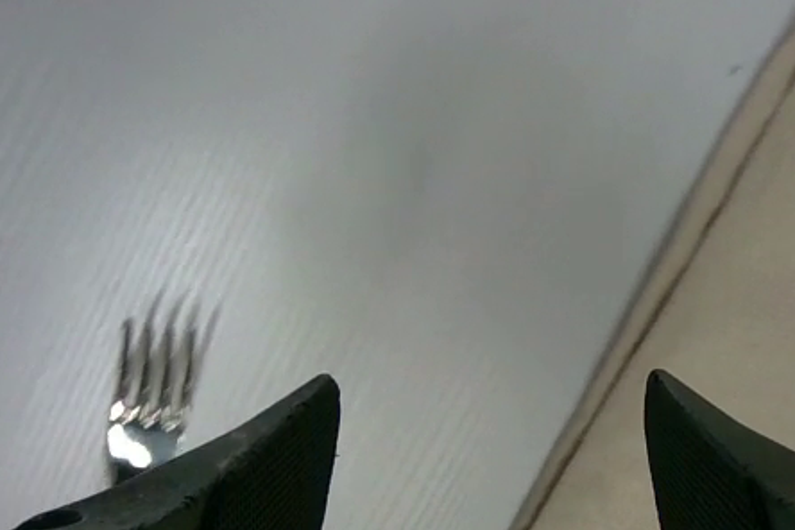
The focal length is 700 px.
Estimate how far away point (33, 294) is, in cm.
23.0
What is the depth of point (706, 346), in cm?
29.2
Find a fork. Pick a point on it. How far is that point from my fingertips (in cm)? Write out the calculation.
Where the fingertips would meet: pixel (485, 385), depth ~ 14.9 cm
Fork: pixel (151, 405), depth ~ 24.5 cm
Forward = object depth - fingertip depth = 24.5 - 14.9 = 9.6 cm
Right of the fingertips ~ -11.8 cm
Down from the fingertips ~ 1.9 cm
Total distance = sqrt(forward**2 + right**2 + down**2) = sqrt(9.6**2 + (-11.8)**2 + 1.9**2) = 15.3 cm
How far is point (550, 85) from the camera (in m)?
0.258
